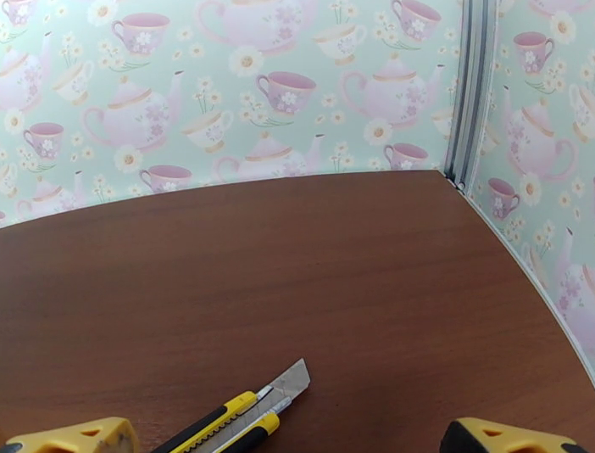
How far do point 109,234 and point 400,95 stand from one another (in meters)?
0.384

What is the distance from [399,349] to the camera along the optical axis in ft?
0.742

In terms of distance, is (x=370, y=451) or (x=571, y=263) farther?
(x=571, y=263)

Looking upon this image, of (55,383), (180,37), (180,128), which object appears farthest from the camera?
(180,128)

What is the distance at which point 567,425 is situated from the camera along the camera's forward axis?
0.157 m

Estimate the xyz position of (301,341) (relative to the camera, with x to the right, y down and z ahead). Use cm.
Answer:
(0.2, 7.7, 23.4)

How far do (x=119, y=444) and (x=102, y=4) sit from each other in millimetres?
428

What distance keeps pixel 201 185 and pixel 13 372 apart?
32.5cm

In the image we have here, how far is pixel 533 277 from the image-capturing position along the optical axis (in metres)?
0.343

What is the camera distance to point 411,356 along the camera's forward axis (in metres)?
0.221

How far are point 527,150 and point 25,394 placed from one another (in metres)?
0.547

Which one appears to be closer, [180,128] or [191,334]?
[191,334]

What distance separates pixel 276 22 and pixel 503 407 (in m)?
0.419

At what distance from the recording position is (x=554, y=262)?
1.013ft

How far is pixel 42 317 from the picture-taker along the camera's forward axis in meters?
0.247

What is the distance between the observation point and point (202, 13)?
33.3cm

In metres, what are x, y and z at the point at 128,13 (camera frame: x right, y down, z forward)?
(-0.190, -0.250, 0.312)

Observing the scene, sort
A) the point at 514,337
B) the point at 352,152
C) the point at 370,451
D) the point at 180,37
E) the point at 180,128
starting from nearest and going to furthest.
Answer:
the point at 370,451 → the point at 514,337 → the point at 180,37 → the point at 180,128 → the point at 352,152

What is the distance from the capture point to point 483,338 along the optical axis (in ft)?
0.747

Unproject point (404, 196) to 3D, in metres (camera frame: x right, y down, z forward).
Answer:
(0.119, -0.035, 0.387)

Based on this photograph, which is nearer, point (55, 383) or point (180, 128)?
point (55, 383)

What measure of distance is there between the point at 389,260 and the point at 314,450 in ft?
0.570

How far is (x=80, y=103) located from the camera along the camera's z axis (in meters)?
0.359
